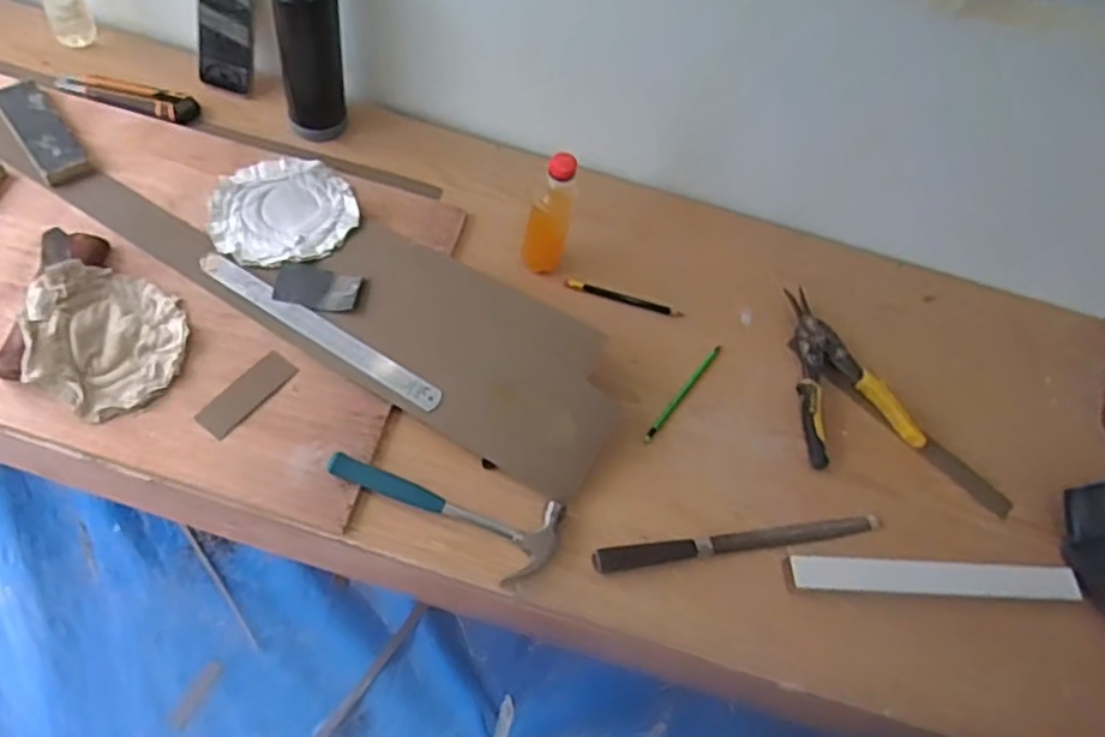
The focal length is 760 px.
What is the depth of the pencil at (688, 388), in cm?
89.9
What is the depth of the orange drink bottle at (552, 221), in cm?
90.3
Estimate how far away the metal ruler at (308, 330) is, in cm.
87.5
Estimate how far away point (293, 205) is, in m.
0.95
